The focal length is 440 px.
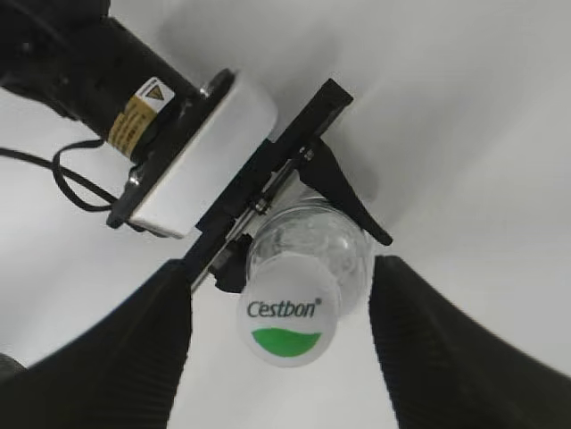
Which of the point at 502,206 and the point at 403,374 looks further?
the point at 502,206

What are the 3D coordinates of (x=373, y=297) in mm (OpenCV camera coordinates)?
(23, 27, 118)

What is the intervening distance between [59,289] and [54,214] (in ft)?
0.204

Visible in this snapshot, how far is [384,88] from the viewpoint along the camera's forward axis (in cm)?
32.6

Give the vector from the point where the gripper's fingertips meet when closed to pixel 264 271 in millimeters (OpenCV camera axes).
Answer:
(-7, 0, 30)

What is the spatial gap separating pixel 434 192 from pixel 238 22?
0.197 m

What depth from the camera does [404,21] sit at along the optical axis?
32.0 centimetres

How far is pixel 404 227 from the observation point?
0.328 meters

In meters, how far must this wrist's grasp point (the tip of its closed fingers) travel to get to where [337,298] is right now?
0.036

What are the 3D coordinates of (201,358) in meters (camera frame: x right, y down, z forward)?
(-0.068, 0.127, 0.348)

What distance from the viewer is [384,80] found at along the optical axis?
0.325 metres

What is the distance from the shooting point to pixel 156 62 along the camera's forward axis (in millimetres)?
259

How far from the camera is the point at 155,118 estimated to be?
0.247 metres

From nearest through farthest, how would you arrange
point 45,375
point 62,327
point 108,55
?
point 45,375 < point 108,55 < point 62,327

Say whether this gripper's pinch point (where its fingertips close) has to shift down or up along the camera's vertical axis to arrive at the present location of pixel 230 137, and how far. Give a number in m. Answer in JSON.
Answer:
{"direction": "up", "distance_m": 0.051}

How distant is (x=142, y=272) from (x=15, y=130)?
15.5cm

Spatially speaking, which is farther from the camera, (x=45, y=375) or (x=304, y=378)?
(x=304, y=378)

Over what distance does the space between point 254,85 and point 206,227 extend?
10.7cm

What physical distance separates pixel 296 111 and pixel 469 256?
167 mm

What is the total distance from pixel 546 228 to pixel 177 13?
12.56 inches

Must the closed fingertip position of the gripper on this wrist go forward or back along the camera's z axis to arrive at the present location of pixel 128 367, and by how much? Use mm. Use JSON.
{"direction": "back", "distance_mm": 46}

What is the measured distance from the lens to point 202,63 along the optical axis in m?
0.346

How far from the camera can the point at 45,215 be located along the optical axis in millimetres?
359

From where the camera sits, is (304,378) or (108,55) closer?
(108,55)

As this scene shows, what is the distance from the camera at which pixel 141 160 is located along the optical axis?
26.0 cm

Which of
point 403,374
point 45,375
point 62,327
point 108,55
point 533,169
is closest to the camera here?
point 45,375

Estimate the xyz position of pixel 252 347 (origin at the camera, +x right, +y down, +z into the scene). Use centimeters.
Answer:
(-1.2, 5.0, 14.7)
